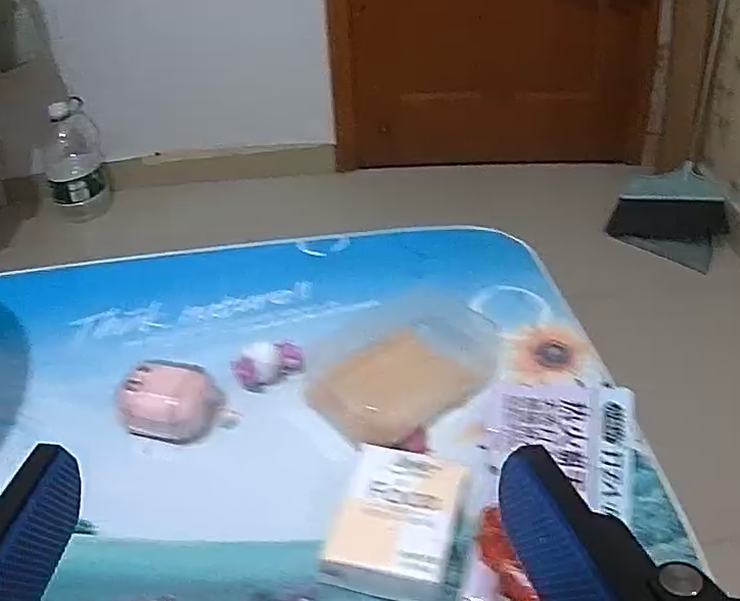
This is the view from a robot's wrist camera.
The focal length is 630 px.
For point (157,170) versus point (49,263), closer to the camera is point (49,263).
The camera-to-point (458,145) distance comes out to one hundred sixty-nine centimetres.
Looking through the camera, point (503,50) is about one hundred fifty-two centimetres away.
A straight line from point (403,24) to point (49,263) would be one hundred eight centimetres long.
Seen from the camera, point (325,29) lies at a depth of one hundred forty-eight centimetres.
